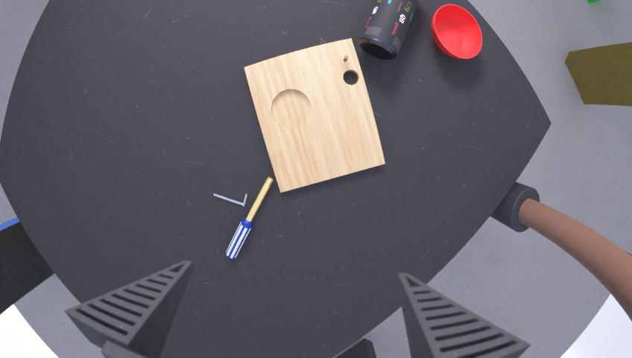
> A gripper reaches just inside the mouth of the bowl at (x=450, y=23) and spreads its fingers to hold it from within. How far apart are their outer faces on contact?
~8.3 centimeters
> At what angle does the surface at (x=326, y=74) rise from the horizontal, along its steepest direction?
~0 degrees
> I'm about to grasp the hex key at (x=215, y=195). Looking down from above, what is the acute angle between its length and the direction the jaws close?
~16 degrees
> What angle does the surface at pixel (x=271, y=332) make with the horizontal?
~0 degrees
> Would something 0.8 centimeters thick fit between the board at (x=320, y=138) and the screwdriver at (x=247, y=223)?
no
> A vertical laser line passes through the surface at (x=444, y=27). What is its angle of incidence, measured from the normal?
~0 degrees
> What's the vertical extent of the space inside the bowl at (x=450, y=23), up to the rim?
~3.2 centimeters
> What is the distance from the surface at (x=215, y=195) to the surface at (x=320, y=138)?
~17.4 centimeters
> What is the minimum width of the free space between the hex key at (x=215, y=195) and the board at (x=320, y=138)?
~4.8 centimeters
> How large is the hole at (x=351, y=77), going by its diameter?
~2.1 centimeters
